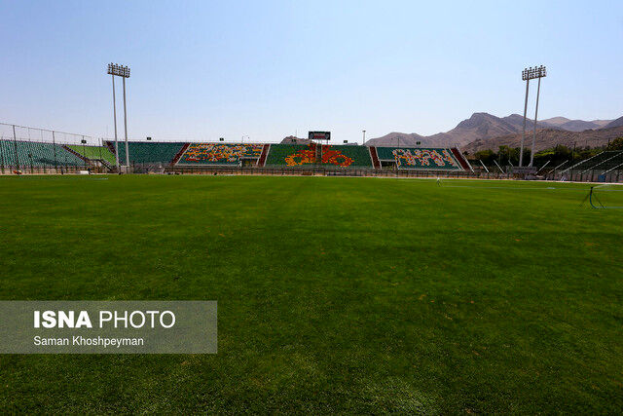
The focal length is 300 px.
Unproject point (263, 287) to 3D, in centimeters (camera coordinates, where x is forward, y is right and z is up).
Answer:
(397, -64, -106)

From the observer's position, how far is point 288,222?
8445 millimetres

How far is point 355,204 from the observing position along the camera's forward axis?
12.9 meters

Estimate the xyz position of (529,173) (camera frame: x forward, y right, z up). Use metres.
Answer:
(48.94, 35.58, 5.57)

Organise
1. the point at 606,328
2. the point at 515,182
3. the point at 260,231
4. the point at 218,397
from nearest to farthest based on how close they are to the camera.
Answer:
the point at 218,397
the point at 606,328
the point at 260,231
the point at 515,182

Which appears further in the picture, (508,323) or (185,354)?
(508,323)

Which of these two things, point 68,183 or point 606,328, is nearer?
point 606,328

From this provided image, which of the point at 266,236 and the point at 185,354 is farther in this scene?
the point at 266,236

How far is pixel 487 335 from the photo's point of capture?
118 inches

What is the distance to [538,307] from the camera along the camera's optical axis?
143 inches

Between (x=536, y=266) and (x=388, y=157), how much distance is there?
6763 centimetres

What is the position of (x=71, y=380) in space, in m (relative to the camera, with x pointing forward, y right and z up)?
(2.30, -1.85, -1.32)

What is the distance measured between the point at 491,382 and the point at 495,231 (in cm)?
639

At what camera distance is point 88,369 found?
95.6 inches

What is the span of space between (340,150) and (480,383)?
73687 mm

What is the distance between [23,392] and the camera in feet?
7.03

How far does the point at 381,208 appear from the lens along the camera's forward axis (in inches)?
452

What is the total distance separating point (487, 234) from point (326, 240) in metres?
4.10

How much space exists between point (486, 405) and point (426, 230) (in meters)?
5.89

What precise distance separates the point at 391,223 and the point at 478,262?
331 cm

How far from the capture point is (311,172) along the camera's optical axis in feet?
186

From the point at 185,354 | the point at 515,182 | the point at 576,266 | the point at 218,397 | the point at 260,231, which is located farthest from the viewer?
the point at 515,182

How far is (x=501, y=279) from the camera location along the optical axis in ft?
14.9
